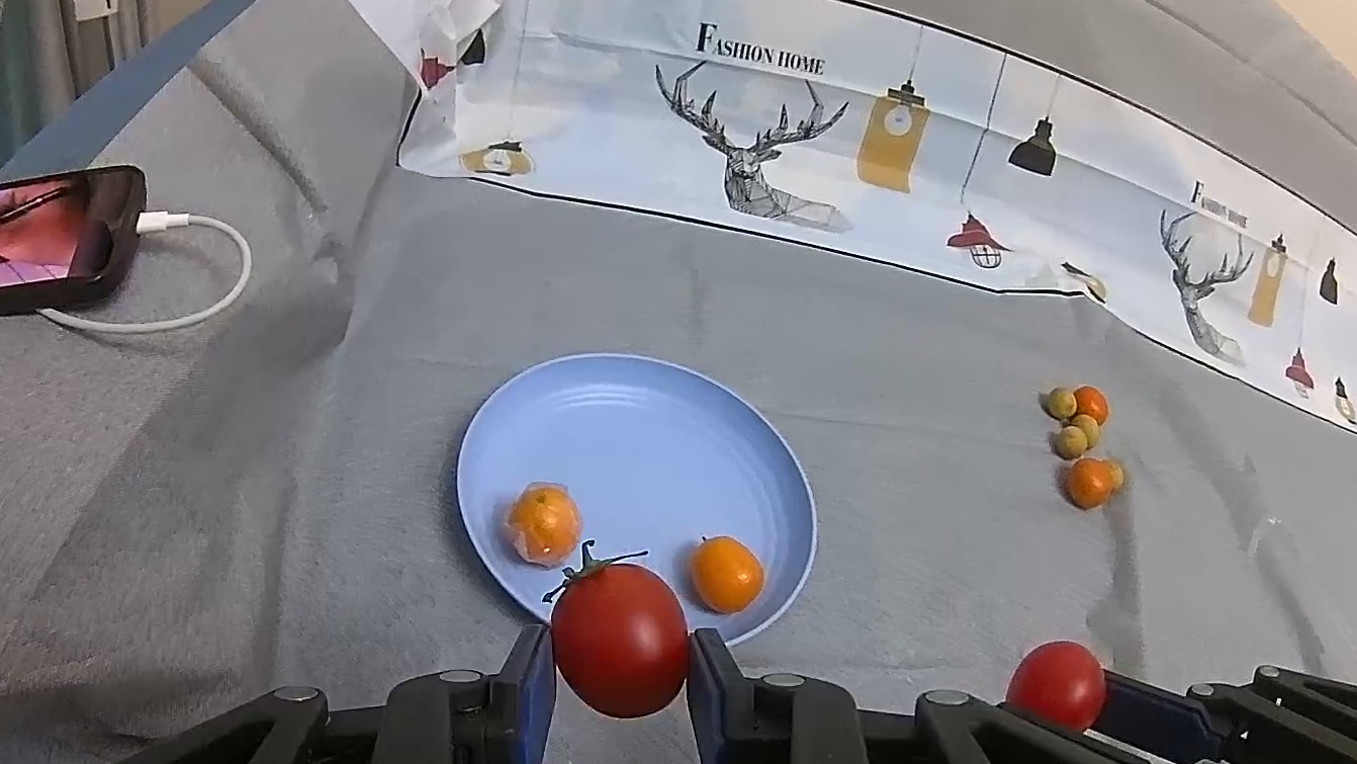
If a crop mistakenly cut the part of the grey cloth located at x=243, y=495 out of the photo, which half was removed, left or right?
left
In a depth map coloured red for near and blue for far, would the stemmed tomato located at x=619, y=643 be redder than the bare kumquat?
yes
